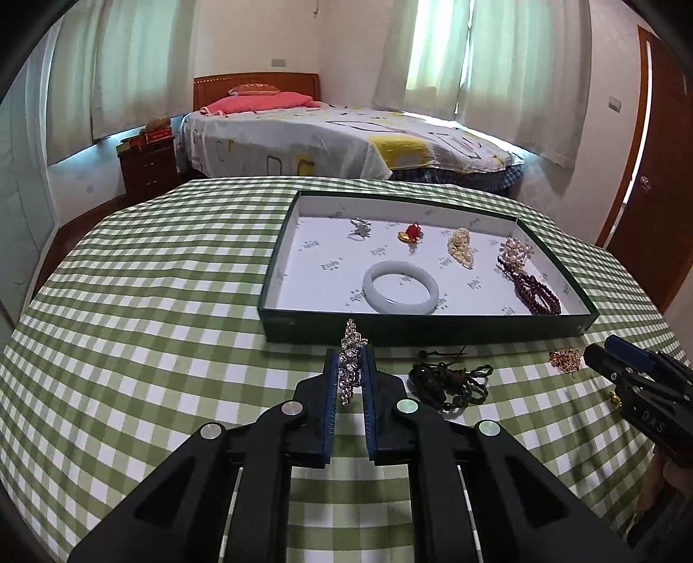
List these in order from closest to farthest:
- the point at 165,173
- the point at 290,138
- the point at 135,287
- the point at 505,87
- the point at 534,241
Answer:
the point at 135,287, the point at 534,241, the point at 290,138, the point at 505,87, the point at 165,173

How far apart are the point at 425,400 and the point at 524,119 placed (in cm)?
180.2

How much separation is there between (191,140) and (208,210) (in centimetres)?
168.2

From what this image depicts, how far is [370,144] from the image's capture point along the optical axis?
0.54 metres

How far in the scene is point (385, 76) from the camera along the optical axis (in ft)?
5.39

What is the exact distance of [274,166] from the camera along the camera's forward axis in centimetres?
80.6

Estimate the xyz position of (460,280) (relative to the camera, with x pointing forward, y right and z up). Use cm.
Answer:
(26.1, 11.5, 1.0)

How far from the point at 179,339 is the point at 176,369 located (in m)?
0.03

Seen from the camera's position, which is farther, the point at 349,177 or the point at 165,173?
the point at 165,173

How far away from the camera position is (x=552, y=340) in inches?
8.14

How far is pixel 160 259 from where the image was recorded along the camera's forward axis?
247 millimetres

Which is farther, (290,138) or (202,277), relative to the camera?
(290,138)

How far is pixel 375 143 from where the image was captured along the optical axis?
54.1 centimetres

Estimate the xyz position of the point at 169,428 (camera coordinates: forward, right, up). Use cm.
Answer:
(12.1, -11.3, -8.7)

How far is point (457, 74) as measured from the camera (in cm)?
128.6

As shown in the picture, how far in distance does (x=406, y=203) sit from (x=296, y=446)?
324mm

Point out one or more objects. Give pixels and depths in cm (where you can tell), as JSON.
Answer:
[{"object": "tray", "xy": [432, 322], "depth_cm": 17.2}, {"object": "crystal chain", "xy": [350, 363]}]

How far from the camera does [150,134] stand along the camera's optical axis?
4.156ft
